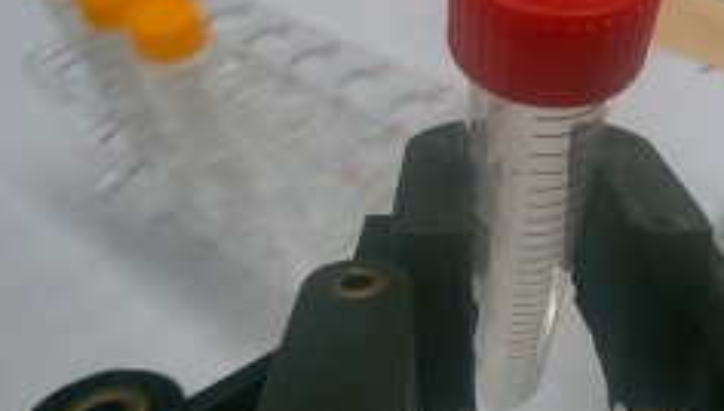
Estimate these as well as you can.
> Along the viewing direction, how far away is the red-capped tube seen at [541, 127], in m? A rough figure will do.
Maybe 0.06m.
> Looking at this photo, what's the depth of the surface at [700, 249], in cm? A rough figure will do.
I'd say 7cm.
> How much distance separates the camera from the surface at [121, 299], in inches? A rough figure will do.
It's 11in away.
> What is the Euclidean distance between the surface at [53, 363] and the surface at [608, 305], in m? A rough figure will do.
Close to 0.24m.
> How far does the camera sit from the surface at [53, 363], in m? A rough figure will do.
It's 0.27m away.
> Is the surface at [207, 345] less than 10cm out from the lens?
No
